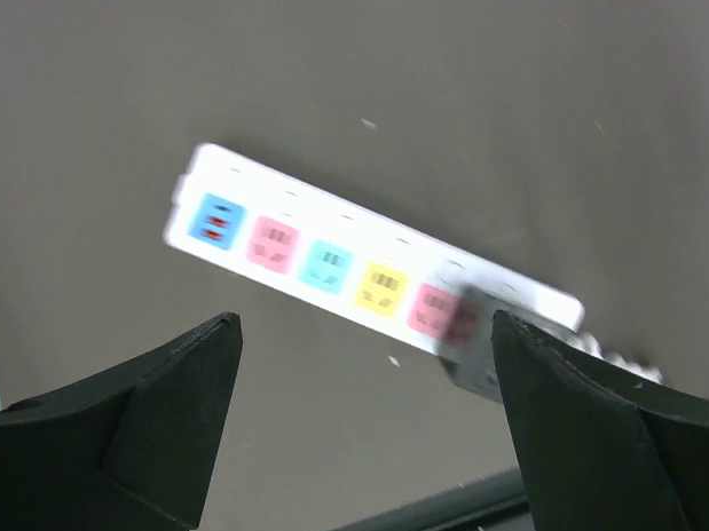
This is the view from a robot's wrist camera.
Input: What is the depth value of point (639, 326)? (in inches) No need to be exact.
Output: 14 inches
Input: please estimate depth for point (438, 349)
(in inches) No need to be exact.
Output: 13 inches
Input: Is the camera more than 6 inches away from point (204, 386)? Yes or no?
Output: no
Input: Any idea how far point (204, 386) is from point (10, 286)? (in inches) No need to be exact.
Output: 13 inches
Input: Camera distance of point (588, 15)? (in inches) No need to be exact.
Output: 13 inches
